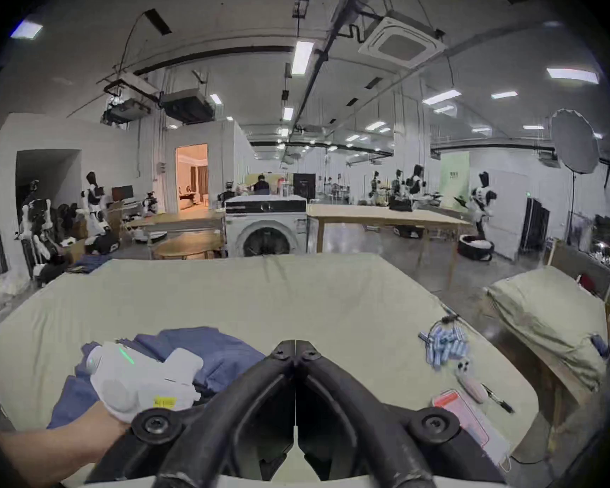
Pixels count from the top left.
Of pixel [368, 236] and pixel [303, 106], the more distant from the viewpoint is pixel [303, 106].
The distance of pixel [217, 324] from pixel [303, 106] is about 7.1 m.
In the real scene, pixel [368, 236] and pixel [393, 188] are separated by 2.0 m, point to point.
